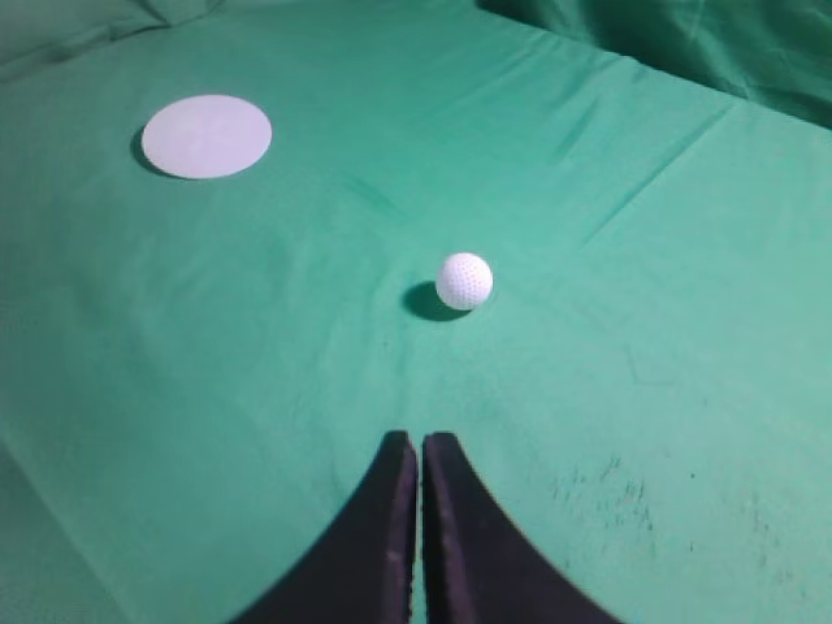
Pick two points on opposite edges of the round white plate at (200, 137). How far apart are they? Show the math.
Real span ≈ 13.0 cm
Edge pixels: (142, 137), (271, 137)
Span in the image = 271 - 142 = 129 px
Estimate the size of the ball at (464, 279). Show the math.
Real span ≈ 4.0 cm
Edge pixels: (464, 252), (464, 310)
Span in the image = 310 - 252 = 58 px
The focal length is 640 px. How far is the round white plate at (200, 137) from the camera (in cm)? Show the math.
Depth = focal length × real span / span in the image = 640 × 13.0 / 129 = 64.5 cm
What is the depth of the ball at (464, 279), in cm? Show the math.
Depth = focal length × real span / span in the image = 640 × 4.0 / 58 = 44.1 cm
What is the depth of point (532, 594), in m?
0.068
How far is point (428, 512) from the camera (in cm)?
9.5
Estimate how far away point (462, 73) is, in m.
0.716
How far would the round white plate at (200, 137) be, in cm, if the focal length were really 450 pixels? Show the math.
Depth = focal length × real span / span in the image = 450 × 13.0 / 129 = 45.3 cm
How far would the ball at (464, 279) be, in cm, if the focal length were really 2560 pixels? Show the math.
Depth = focal length × real span / span in the image = 2560 × 4.0 / 58 = 176.6 cm
